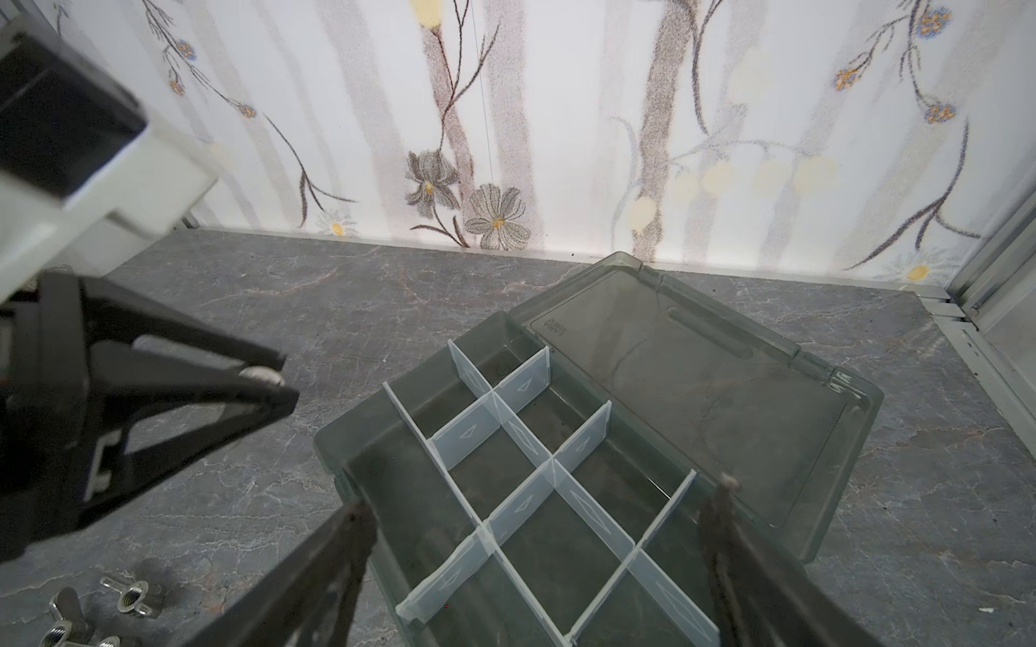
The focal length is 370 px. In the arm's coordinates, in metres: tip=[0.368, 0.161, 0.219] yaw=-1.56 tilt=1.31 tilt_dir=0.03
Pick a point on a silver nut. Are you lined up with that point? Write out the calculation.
Silver nut: pixel (138, 594)
Where the gripper would land if lowered straight down: below the picture
Gap right in the picture ≈ -0.304 m
Gap up in the picture ≈ 0.034 m
Picture right, in the arm's axes = (cos(yaw), sin(yaw)) = (cos(-1.56), sin(-1.56)) = (0.011, -1.000)
Picture up, in the arm's axes = (-sin(yaw), cos(yaw)) = (1.000, 0.011)
Move = gap right × picture right + gap up × picture up = -0.304 × (0.011, -1.000) + 0.034 × (1.000, 0.011) = (0.031, 0.304) m
New position = tip + move = (0.368, 0.161) + (0.031, 0.304) = (0.399, 0.465) m
Distance to move = √(0.031² + 0.304²) = 0.306 m
Lined up (within 0.02 m)? 0.306 ≥ 0.02, so no
